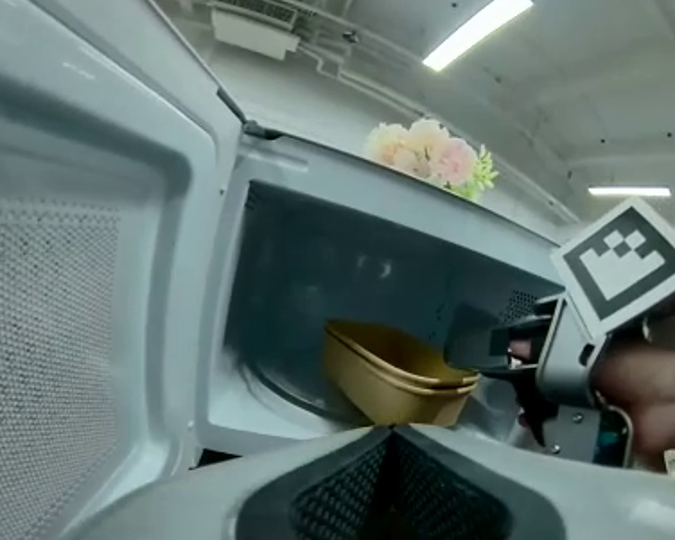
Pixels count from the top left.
1. Locate any container with one point.
(390, 381)
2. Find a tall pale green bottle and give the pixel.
I can't spot any tall pale green bottle.
3. depth of the point at (271, 160)
Roughly is fine.
17cm
4. Estimate the real-world distance between the point at (230, 72) and the point at (331, 368). Roughly is fine.
394cm
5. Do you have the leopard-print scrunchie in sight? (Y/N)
N
